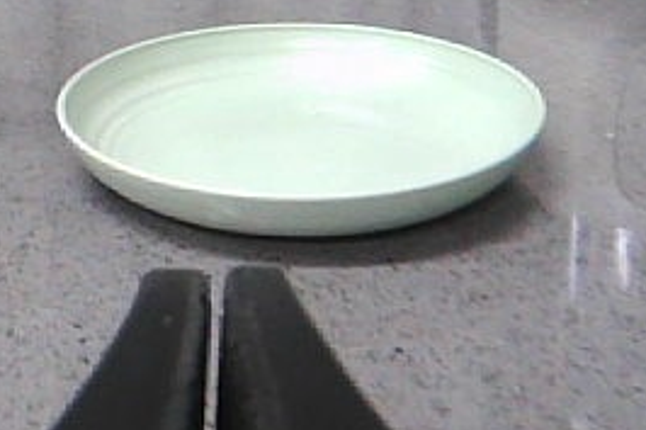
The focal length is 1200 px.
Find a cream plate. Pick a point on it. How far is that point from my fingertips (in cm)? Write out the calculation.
Where the fingertips would meet: at (220, 356), depth ≈ 12.0 cm
Cream plate: at (285, 129), depth ≈ 51.2 cm
Forward = object depth − fingertip depth = 51.2 − 12.0 = 39.2 cm
Right of the fingertips ≈ 2.8 cm
Down from the fingertips ≈ 0.1 cm
Straight-line distance = √(forward² + right² + down²) = √(39.2² + 2.8² + 0.1²) = 39.3 cm
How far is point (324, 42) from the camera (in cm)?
57.3
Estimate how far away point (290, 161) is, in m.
0.48
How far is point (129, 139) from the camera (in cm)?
49.7
